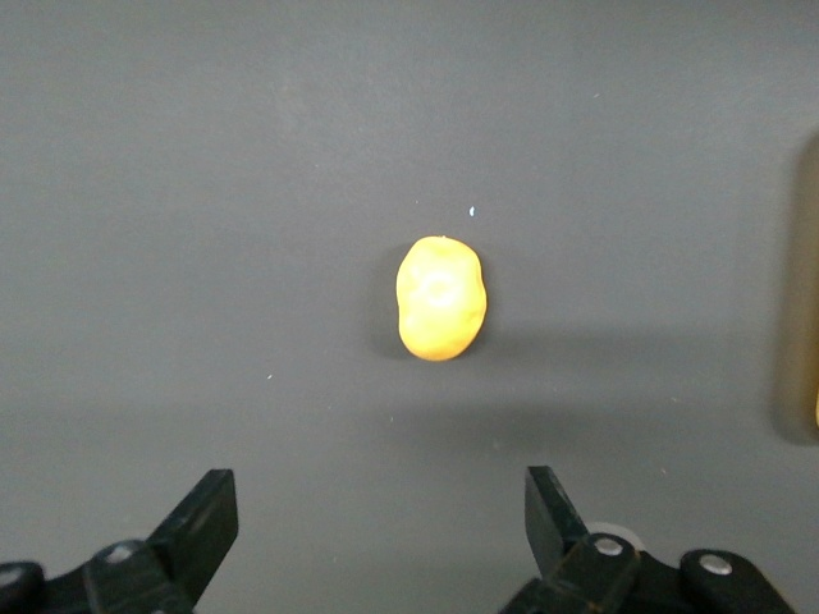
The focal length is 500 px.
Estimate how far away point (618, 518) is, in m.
0.438
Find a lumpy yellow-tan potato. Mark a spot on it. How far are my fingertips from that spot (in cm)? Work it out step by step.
Where the fingertips would meet: pixel (382, 499), depth ≈ 16.4 cm
Lumpy yellow-tan potato: pixel (439, 284), depth ≈ 35.7 cm
Forward = object depth − fingertip depth = 35.7 − 16.4 = 19.3 cm
Right of the fingertips ≈ 2.9 cm
Down from the fingertips ≈ -8.2 cm
Distance = √(forward² + right² + down²) = √(19.3² + 2.9² + (-8.2)²) = 21.2 cm
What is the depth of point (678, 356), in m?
0.409
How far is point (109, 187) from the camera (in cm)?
39.5
